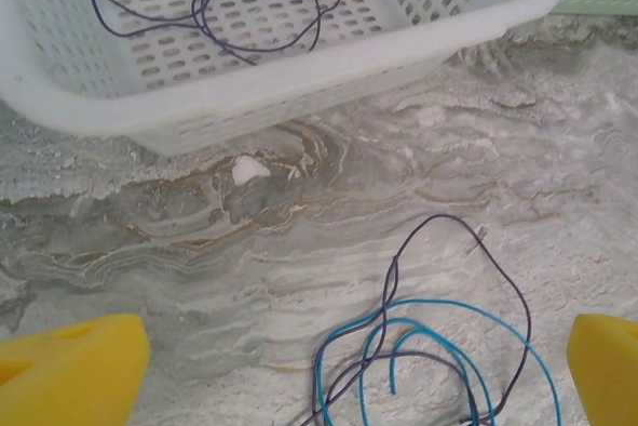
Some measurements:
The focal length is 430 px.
Operator: Is the gripper's horizontal pixel coordinate smaller or larger than the marble at (547, 137)'s, when x is measured from the left edge of the camera image?
Robot: Smaller.
Operator: Moving the marble at (547, 137) which way, right or left, would make it less off-centre in the picture?
Robot: Left.
